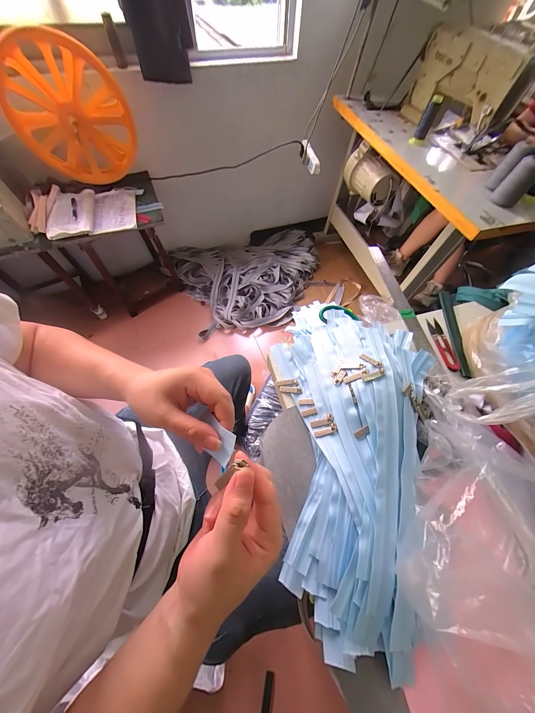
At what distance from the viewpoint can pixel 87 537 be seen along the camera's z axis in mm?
241

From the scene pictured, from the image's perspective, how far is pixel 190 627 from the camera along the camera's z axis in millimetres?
180

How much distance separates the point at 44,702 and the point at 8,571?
0.641 ft

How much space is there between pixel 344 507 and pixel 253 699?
91.1 centimetres

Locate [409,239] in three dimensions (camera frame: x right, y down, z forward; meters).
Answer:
(0.767, -0.629, 1.264)

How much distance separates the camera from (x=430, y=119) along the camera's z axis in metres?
0.819

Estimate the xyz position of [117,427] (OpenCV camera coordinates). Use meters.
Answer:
(-0.219, 0.104, 0.341)

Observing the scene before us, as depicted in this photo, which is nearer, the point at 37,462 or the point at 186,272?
the point at 37,462

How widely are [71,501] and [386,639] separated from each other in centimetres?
37.1

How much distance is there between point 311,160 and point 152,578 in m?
1.501

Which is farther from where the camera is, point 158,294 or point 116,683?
point 158,294

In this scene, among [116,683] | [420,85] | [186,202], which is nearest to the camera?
[116,683]

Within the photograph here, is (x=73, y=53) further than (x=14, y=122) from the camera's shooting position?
No

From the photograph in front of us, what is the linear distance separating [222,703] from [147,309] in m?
1.539

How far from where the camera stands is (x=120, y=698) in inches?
7.76

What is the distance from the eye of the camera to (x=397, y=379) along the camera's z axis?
0.363 metres

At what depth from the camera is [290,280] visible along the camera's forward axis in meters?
1.374

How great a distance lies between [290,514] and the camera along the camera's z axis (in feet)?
1.115

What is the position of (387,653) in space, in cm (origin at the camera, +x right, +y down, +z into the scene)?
(13.0, 32.2, 25.4)

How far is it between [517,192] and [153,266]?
1.533 metres

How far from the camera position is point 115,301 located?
1266mm

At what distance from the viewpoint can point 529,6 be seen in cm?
121.9

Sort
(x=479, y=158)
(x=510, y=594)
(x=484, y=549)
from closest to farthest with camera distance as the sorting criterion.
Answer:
(x=510, y=594) → (x=484, y=549) → (x=479, y=158)
